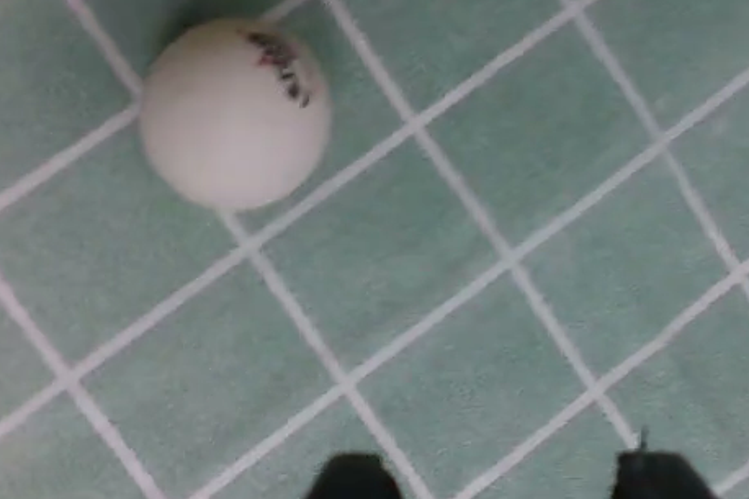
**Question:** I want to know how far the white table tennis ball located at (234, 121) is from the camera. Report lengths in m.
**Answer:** 0.287

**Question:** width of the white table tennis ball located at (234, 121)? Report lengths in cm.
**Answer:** 3.8

